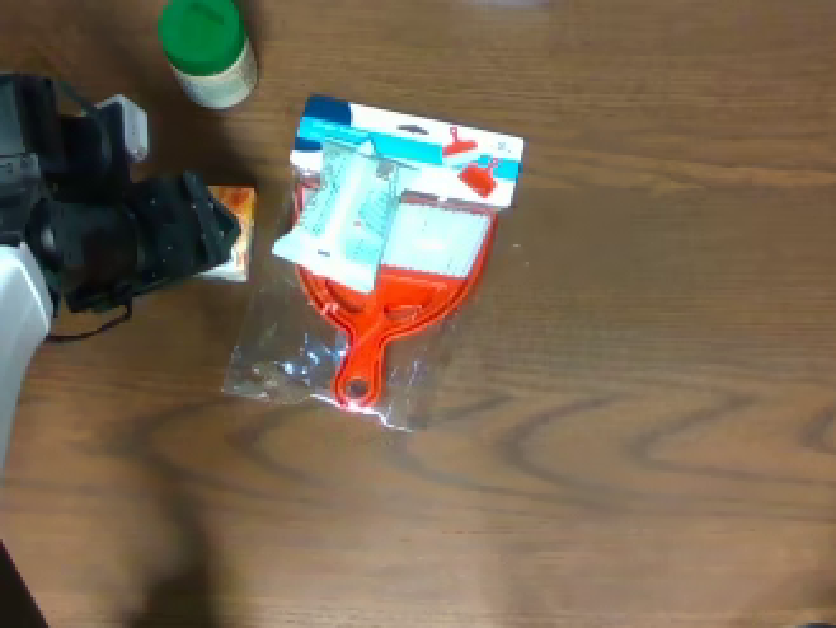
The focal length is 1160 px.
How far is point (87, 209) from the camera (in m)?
0.713
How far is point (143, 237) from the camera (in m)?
0.747
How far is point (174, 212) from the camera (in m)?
0.749
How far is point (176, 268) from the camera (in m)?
0.750
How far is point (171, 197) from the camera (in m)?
0.749
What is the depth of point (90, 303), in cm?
77.4
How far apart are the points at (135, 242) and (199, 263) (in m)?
0.042
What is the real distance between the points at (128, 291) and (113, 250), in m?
0.054
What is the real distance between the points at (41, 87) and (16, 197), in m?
0.108
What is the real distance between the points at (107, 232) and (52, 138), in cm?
6.8
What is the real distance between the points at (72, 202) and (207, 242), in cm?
9.0
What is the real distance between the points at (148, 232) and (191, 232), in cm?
2.9
